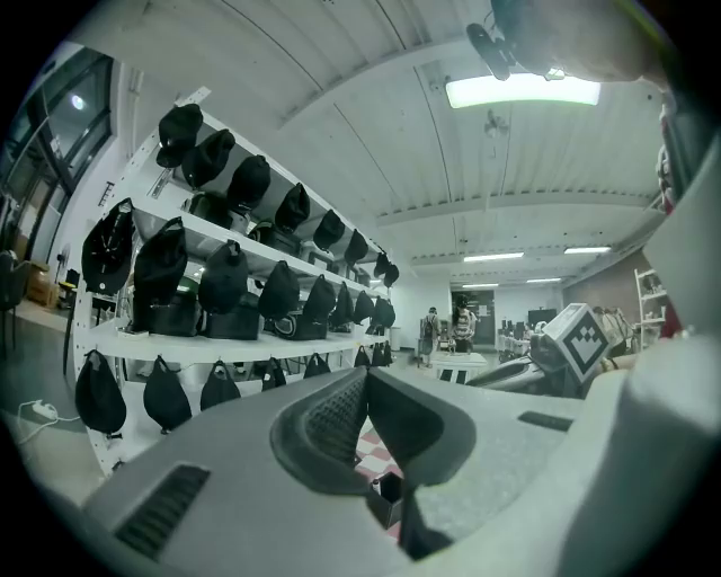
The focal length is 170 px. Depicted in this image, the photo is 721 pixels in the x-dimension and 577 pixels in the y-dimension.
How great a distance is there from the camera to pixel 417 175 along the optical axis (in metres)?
1.78

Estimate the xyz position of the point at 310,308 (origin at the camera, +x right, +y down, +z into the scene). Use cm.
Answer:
(-25.6, 11.4, 81.4)

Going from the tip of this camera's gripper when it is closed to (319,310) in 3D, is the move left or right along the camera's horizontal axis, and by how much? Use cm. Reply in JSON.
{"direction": "left", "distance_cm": 22.1}

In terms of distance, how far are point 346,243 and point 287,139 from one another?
4.238 feet

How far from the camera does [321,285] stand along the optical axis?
2.776 feet

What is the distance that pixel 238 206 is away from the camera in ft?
1.77

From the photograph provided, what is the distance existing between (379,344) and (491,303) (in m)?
4.75

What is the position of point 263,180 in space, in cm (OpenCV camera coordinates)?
(-38.7, -40.7, 54.8)

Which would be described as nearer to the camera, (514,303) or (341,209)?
(341,209)

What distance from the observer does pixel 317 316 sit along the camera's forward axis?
835 mm

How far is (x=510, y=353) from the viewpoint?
359.2cm

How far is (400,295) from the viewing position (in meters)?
4.73

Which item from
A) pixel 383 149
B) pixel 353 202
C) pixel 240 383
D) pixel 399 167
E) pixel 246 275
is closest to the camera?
pixel 246 275

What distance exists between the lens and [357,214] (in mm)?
2455

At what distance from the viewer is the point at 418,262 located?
4.15 metres

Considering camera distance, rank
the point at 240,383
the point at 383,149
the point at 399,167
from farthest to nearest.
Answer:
the point at 399,167
the point at 383,149
the point at 240,383

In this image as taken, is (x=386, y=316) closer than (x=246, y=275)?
No

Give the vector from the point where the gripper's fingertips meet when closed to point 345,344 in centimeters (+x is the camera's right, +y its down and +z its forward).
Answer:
(-12.2, 34.1, 98.4)

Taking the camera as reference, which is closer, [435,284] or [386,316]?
[386,316]

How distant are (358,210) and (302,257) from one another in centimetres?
178.5

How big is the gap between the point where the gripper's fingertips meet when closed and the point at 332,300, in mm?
760

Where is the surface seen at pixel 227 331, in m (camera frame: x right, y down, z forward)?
(-0.613, 0.212, 0.638)

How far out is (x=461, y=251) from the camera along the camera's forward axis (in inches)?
143.43

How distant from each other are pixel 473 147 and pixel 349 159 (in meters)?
1.31

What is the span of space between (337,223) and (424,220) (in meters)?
1.91

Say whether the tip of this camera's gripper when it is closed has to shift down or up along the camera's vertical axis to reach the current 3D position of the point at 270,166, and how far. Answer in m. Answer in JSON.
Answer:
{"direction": "up", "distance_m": 0.606}

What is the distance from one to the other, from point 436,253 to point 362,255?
127.22 inches
